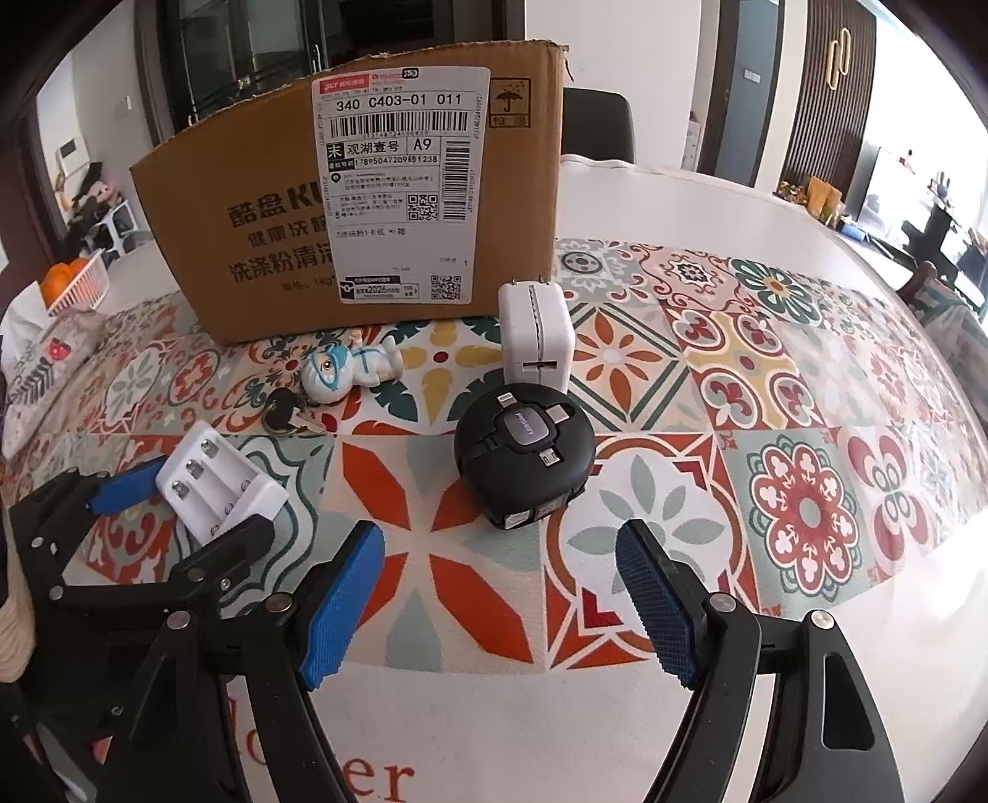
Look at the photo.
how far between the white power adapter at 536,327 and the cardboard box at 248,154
roughly 161 millimetres

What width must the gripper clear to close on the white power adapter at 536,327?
That'd be about 29 millimetres.

